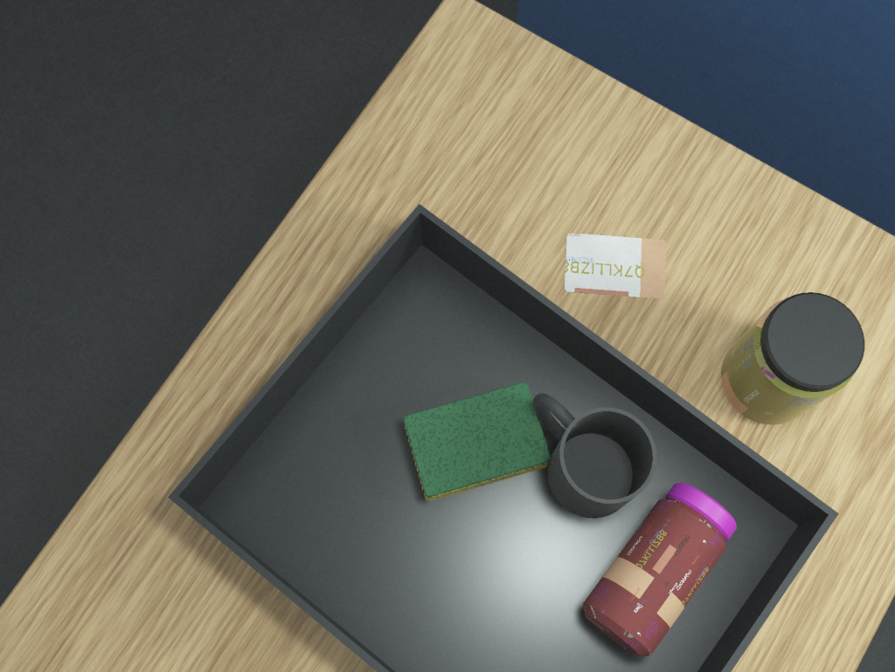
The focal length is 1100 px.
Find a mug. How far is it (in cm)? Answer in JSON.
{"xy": [596, 458], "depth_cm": 89.6}
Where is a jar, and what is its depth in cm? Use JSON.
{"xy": [660, 570], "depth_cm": 81.6}
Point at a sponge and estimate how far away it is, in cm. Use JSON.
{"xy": [476, 441], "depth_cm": 87.2}
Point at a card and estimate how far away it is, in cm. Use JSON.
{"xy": [615, 266], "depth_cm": 94.9}
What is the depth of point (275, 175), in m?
1.696
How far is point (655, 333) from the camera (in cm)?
93.4
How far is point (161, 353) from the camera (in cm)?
161.7
